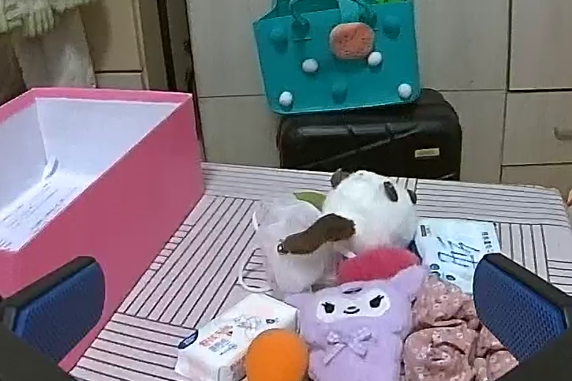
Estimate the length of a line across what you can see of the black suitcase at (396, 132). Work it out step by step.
Actual span ~ 34.8 cm
Edges: (277, 127), (462, 135)
Span in the image = sqrt((462 - 277)**2 + (135 - 127)**2) = 185 px
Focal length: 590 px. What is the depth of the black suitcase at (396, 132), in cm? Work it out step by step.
Depth = focal length * actual span / span in the image = 590 * 34.8 / 185 = 111.0 cm
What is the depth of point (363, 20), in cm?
103.1
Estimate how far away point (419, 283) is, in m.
0.375
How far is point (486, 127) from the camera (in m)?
1.269
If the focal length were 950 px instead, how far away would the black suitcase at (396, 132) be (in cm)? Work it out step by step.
Depth = focal length * actual span / span in the image = 950 * 34.8 / 185 = 178.7 cm
